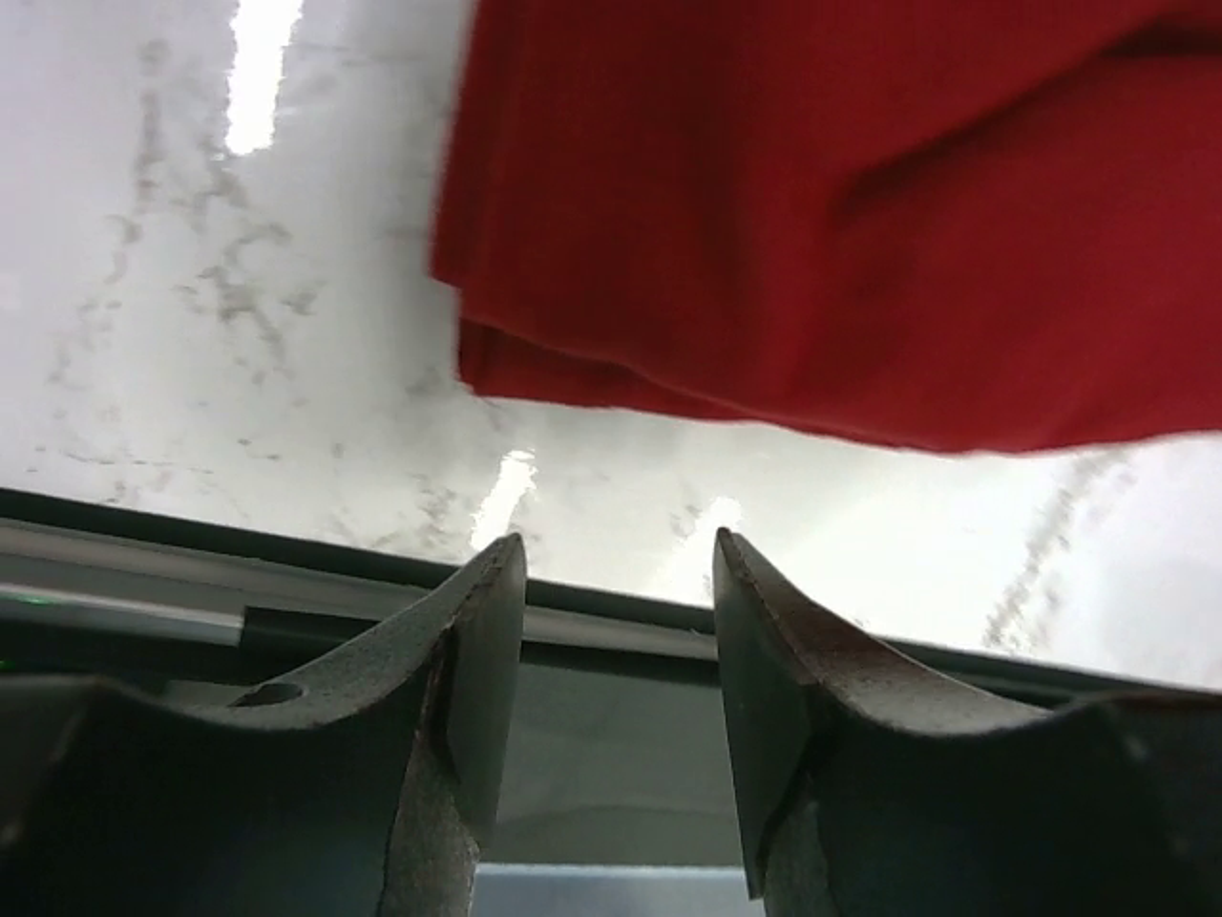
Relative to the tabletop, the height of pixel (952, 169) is 2.2 centimeters.
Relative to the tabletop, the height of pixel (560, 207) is 2.7 centimeters.
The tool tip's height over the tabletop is 2.6 centimeters.
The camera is 12.8 centimeters above the tabletop.
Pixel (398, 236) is 0.0 centimeters above the tabletop.
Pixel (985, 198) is 2.2 centimeters above the tabletop.
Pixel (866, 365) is 3.1 centimeters above the tabletop.
